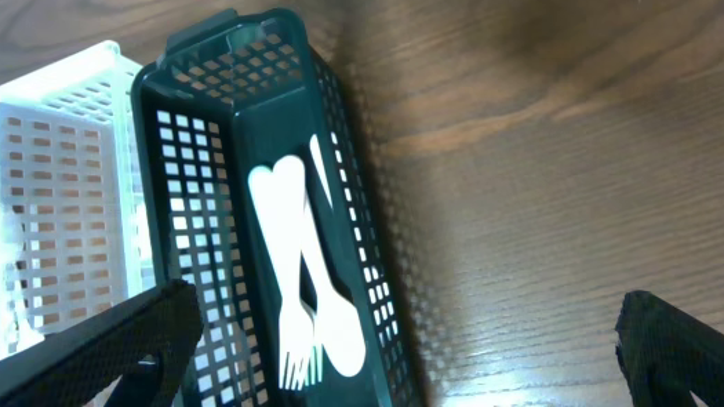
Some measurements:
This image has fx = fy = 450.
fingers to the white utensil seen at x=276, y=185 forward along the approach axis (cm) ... 21.6
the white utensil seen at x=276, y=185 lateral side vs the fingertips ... left
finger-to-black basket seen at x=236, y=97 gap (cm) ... 28.2
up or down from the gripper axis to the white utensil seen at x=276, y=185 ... down
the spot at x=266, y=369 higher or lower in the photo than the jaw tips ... lower
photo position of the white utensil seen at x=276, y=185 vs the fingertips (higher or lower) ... higher
